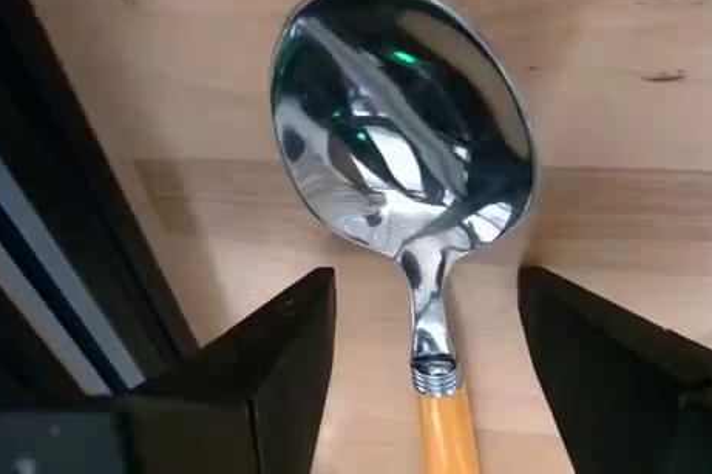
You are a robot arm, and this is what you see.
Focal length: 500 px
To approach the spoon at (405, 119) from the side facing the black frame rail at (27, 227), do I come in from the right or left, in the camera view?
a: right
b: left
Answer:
b: left
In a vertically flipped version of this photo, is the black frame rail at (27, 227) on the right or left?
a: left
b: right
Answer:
a: left
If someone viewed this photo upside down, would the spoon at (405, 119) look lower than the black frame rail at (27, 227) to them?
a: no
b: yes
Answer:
b: yes
